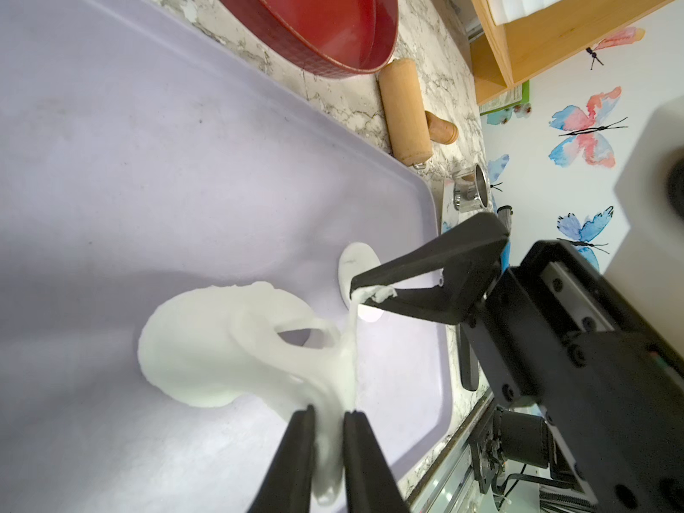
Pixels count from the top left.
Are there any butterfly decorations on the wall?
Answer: Yes, there are colorful butterflies on the white wall.
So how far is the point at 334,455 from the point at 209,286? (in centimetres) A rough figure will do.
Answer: 10
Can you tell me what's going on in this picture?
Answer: Black robotic grippers are pulling at a stretchy, white, dough-like material over a pale purple tray on a marbled counter, with a red container and a wooden roller-like object nearby.
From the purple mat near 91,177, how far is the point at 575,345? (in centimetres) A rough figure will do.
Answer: 20
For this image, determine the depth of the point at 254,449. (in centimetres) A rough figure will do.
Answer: 15
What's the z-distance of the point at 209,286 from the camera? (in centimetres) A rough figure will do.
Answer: 14
